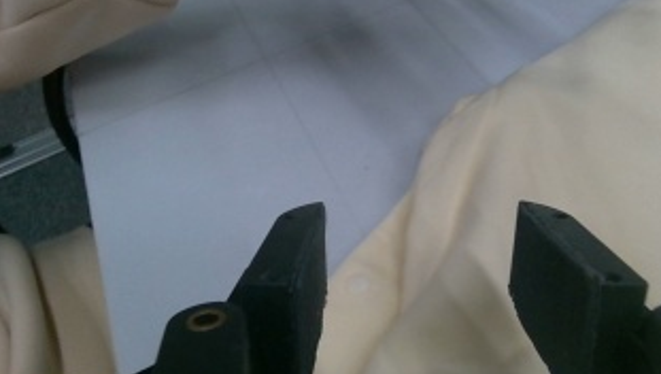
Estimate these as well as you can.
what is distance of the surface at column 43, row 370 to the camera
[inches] 10.3
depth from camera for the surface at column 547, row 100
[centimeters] 20.2
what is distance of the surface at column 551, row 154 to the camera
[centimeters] 18.2
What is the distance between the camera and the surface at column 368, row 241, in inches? 7.6
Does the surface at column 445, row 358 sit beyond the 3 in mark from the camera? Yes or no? Yes
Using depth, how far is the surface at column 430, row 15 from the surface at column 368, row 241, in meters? 0.149
